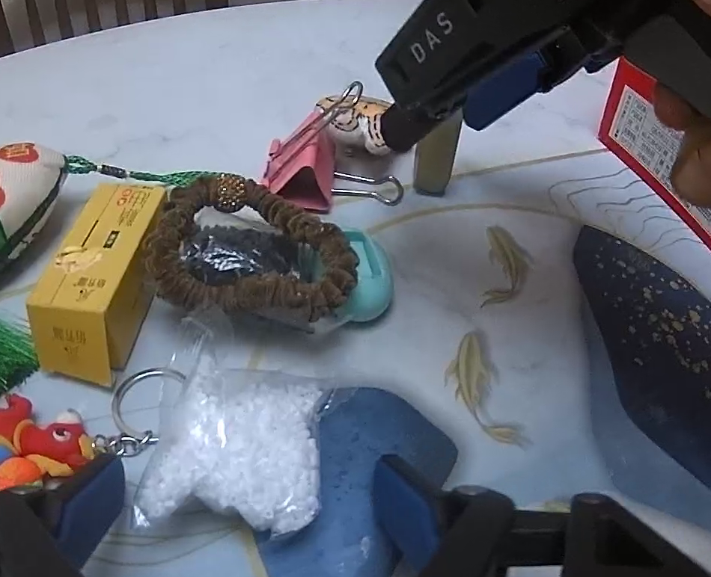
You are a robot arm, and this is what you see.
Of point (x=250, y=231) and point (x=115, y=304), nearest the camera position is point (x=115, y=304).
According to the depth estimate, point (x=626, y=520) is 8.6 cm from the camera.
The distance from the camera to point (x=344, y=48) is 39.6 cm.
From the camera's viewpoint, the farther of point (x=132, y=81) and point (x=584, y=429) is point (x=132, y=81).
